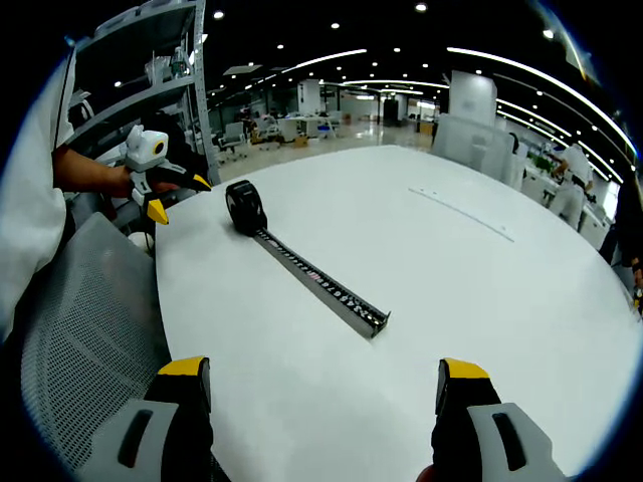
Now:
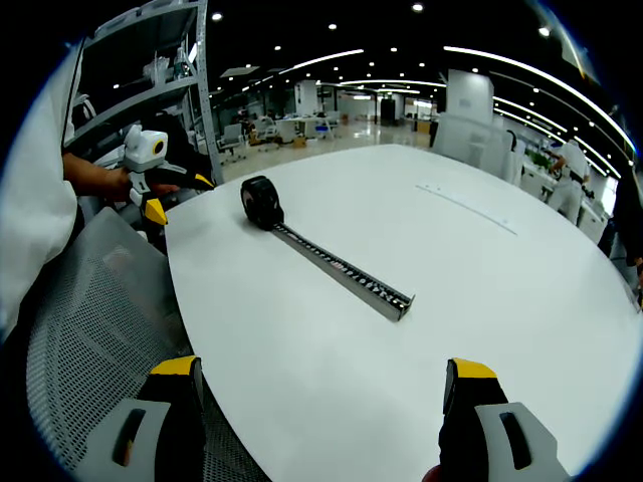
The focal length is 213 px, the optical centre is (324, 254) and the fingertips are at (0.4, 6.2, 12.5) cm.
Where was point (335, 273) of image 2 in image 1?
[310, 284]
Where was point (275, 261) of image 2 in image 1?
[257, 268]
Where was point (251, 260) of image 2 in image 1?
[231, 267]
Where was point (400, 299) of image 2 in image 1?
[374, 315]
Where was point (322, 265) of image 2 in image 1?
[298, 275]
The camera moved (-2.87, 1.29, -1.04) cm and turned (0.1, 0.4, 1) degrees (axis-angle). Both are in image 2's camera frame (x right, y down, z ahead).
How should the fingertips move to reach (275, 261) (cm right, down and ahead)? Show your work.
Match in image 1: (257, 268)
Lens distortion: too large to triangulate
Estimated depth ~ 28.4 cm
Right of the camera ~ -6.7 cm
Down from the camera ~ 1.0 cm
From the fingertips = (right, down, depth) - fingertips = (-6.7, 1.0, 28.4) - (0.4, 6.2, 12.5) = (-7.1, -5.2, 15.9) cm
Between the fingers? no
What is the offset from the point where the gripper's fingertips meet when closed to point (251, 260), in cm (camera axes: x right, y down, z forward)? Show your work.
Match in image 1: (231, 267)
Lens distortion: too large to triangulate
Estimated depth ~ 29.1 cm
Right of the camera ~ -10.4 cm
Down from the camera ~ 0.9 cm
From the fingertips = (right, down, depth) - fingertips = (-10.4, 0.9, 29.1) - (0.4, 6.2, 12.5) = (-10.8, -5.3, 16.6) cm
Between the fingers? no
